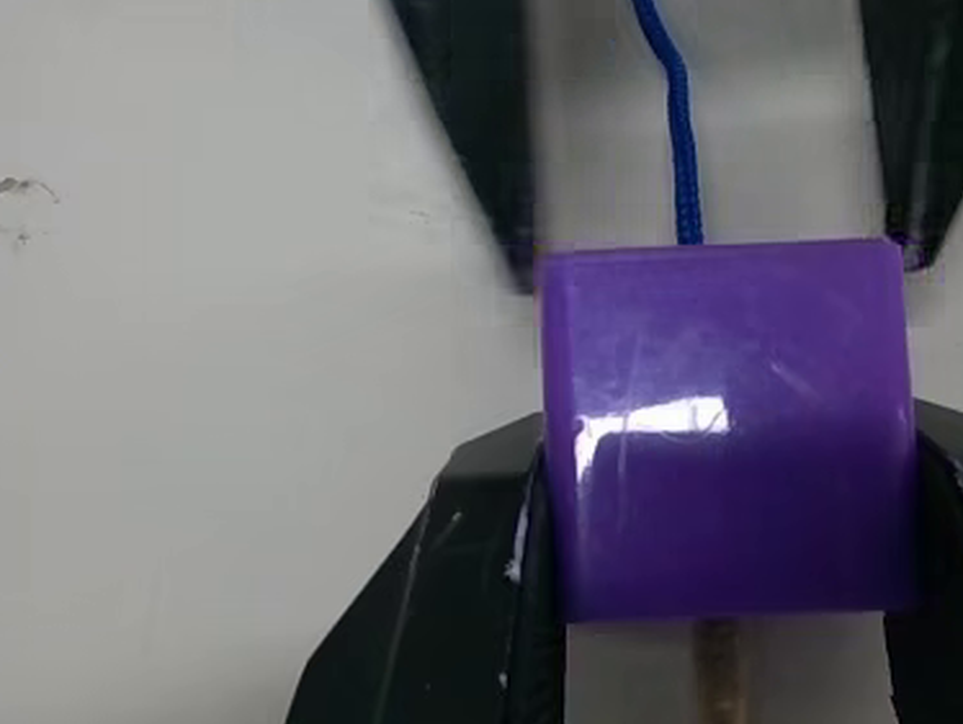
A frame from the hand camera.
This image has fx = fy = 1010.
Before I do anything, I need to know how wide the purple cube is. Use a full sentence.
The estimated width of the purple cube is 2.9 cm.
So how far away from us is the table in this picture? Use a full sentence.
The camera sees the table at a depth of 11.8 cm.
Depth of the purple cube from the viewer? Use a full sentence.
The purple cube sits 7.9 cm from the camera.
